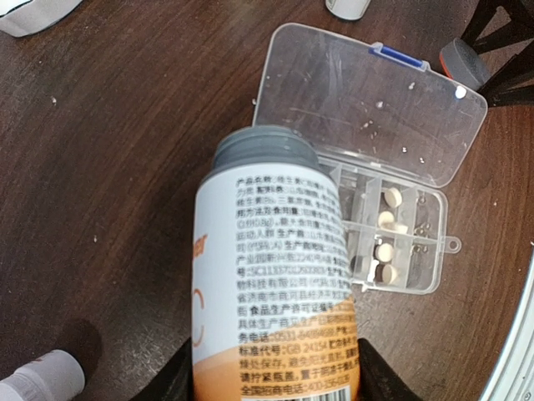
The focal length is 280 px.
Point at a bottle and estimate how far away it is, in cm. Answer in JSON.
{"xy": [273, 336], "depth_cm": 6.2}
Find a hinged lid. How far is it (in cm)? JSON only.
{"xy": [371, 106], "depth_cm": 13.4}
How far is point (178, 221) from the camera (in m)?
0.154
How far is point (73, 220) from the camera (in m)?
0.145
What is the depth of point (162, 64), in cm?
16.7
